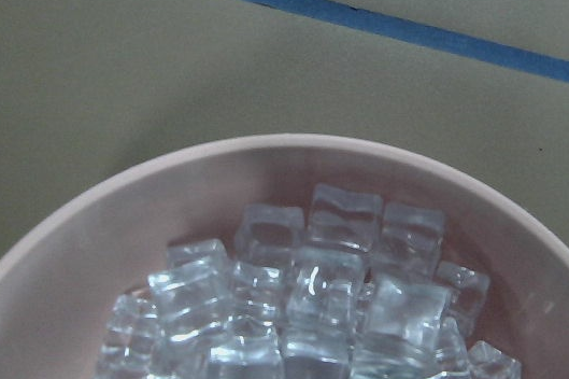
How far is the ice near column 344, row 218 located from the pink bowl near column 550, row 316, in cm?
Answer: Best guess: 7.2cm.
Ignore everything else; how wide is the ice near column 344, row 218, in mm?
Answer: I'd estimate 24mm.
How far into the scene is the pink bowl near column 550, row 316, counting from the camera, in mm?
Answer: About 156mm.
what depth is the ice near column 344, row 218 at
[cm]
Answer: Somewhere near 17.2cm.
